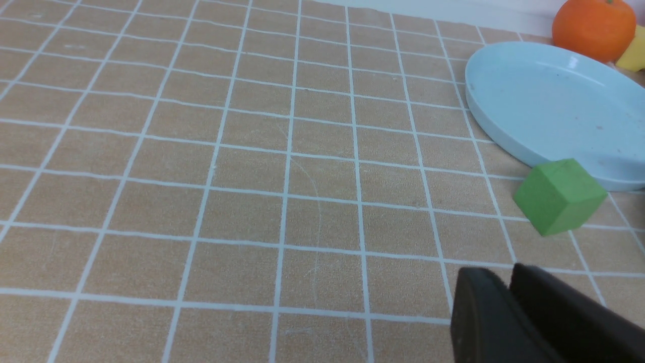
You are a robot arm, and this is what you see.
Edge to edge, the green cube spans 4.7 cm.
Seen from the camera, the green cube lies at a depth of 27.9 cm.
